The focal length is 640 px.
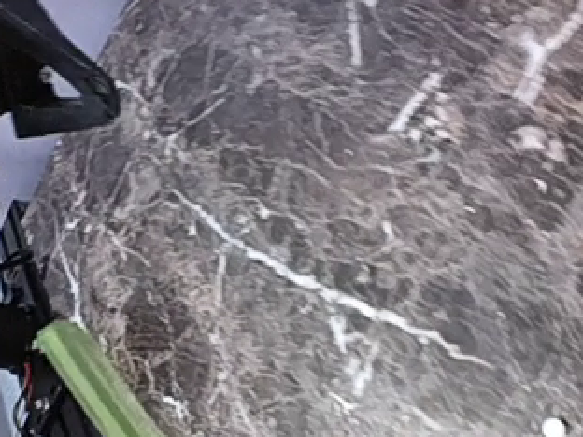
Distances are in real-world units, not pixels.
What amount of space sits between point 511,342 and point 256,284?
0.535ft

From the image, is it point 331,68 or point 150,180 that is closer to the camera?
point 331,68

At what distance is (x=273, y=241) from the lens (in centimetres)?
36.7

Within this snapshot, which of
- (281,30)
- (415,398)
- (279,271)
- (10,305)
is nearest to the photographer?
(415,398)

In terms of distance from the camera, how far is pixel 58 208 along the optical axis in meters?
0.611

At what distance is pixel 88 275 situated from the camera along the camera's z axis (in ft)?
1.730

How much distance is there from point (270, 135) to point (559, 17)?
0.626 ft

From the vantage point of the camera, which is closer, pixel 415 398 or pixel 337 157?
pixel 415 398

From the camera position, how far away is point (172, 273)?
43.3cm

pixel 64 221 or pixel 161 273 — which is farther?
pixel 64 221

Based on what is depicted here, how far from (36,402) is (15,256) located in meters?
0.178

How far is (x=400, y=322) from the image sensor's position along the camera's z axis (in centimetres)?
29.0

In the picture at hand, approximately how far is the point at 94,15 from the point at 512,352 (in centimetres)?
57.1

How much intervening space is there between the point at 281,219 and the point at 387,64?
10.6 centimetres

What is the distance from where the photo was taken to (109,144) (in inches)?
22.06

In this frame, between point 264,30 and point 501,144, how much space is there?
216mm

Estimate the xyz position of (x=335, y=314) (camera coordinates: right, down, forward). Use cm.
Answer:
(2.2, 4.8, 31.9)

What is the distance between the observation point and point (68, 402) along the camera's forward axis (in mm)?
498

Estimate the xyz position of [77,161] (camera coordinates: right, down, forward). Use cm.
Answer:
(-21.0, -5.7, 60.7)

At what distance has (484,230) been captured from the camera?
0.885ft

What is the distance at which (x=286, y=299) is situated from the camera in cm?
34.6

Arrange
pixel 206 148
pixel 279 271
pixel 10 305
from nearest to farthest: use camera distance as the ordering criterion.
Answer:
pixel 279 271
pixel 206 148
pixel 10 305

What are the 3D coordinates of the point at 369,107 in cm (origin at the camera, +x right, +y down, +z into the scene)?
(4.2, -6.0, 33.9)
